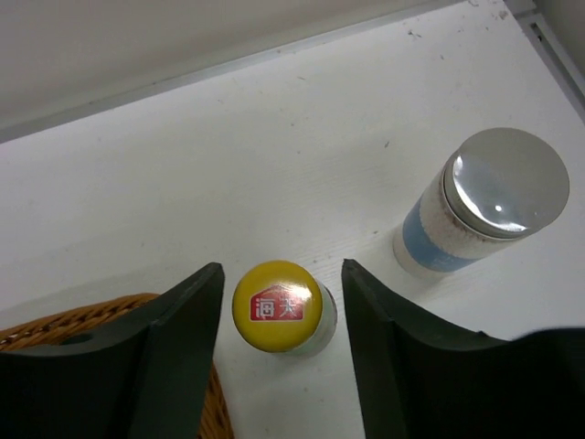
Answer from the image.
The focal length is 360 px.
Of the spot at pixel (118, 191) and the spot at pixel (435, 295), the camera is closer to the spot at pixel (435, 295).
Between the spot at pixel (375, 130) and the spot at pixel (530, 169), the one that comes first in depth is the spot at pixel (530, 169).
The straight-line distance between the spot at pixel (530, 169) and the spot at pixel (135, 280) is 31.5 centimetres.
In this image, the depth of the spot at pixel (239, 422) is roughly 28.8 centimetres.
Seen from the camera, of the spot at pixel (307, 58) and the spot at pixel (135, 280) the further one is the spot at pixel (307, 58).
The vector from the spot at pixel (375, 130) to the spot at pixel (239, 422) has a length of 29.2 centimetres.
